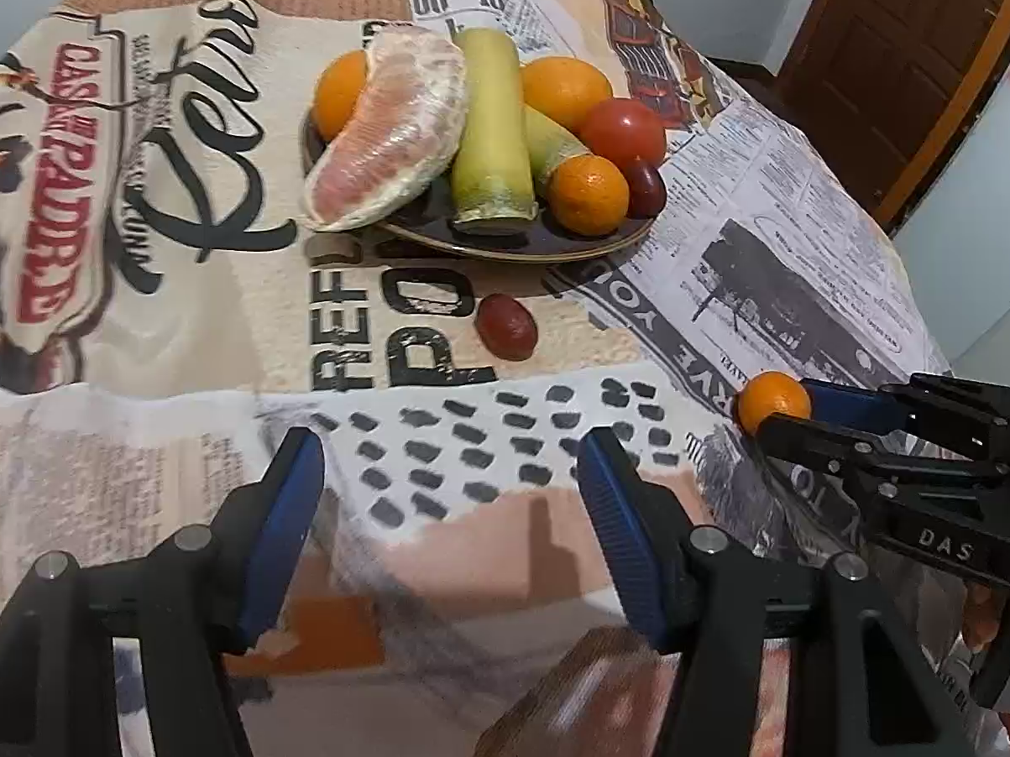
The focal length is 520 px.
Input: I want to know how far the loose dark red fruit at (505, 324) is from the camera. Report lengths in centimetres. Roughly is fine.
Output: 20 centimetres
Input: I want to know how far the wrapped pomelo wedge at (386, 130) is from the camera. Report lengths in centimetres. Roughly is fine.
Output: 19 centimetres
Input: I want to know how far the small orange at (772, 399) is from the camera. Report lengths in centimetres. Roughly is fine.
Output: 18 centimetres
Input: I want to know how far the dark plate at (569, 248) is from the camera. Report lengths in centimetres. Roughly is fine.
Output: 22 centimetres
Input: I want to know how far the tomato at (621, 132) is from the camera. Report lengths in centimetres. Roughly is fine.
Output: 24 centimetres
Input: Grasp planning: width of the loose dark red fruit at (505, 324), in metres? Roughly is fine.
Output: 0.03 metres
